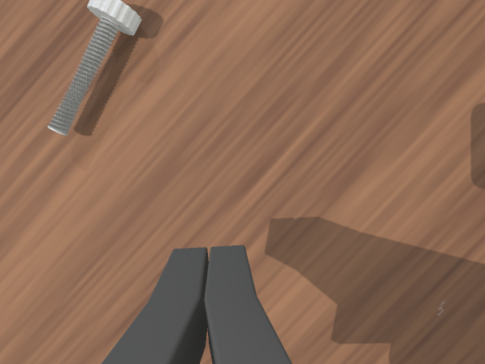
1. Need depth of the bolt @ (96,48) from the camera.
Approx. 13.6 cm.
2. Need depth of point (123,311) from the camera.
Approx. 14.8 cm.
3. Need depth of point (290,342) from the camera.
Approx. 14.3 cm.
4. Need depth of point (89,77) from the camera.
Approx. 13.9 cm.
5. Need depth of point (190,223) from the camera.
Approx. 14.6 cm.
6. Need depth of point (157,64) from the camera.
Approx. 14.7 cm.
